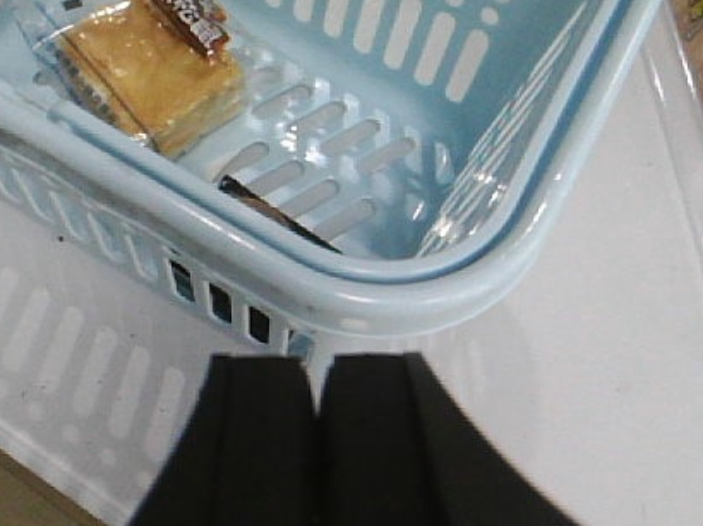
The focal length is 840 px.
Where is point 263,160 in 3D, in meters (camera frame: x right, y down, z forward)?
(-0.047, -0.055, 0.445)

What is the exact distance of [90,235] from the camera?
385mm

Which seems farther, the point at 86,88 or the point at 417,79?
the point at 417,79

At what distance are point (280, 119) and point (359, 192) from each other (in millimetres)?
61

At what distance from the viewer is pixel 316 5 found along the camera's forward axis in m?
0.445

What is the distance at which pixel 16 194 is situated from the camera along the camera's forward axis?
39.5 cm

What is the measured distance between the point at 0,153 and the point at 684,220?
0.369 meters

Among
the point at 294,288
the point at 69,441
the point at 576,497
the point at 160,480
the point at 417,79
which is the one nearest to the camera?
the point at 160,480

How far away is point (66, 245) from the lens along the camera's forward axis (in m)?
0.416

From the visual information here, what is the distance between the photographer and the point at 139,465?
0.382 m

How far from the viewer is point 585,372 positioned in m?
0.434

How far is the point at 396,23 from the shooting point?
0.429 meters

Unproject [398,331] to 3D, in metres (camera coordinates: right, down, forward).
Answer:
(0.013, 0.019, 0.237)

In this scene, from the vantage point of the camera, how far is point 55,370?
1.288ft

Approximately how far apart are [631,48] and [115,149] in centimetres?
16.9

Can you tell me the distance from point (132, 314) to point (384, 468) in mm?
335

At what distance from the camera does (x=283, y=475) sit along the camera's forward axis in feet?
0.292

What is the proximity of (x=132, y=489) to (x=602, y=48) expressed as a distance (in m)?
0.266

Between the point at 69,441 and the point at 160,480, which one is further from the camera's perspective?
the point at 69,441

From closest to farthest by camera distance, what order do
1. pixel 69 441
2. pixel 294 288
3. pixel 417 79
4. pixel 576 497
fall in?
pixel 294 288
pixel 69 441
pixel 576 497
pixel 417 79

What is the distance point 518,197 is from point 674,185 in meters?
0.273

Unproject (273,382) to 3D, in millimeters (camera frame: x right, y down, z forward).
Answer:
(-10, 15, 106)

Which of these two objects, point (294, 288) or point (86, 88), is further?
point (86, 88)
